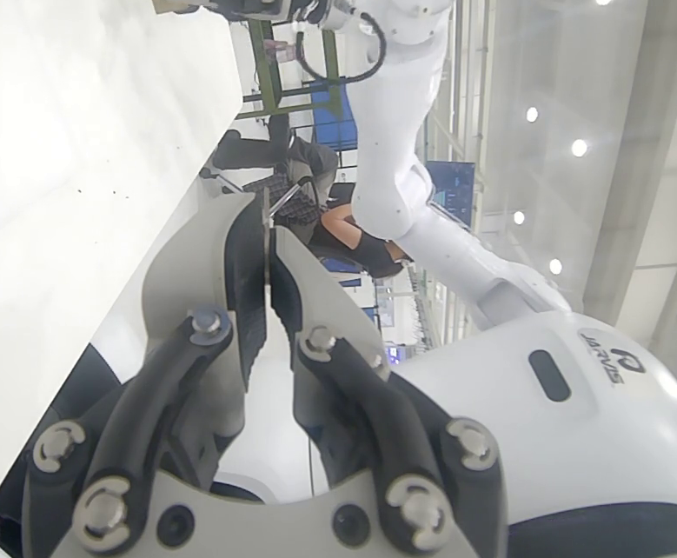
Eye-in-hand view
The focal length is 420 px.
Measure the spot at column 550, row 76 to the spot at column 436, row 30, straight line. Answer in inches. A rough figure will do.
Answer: 198 inches
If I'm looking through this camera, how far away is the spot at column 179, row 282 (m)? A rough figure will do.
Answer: 0.09 metres
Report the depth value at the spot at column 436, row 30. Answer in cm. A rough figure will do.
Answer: 42 centimetres
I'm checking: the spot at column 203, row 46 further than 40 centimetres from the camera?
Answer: yes
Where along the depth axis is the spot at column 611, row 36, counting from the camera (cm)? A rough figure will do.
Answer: 388 centimetres
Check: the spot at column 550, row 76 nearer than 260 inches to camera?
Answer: yes
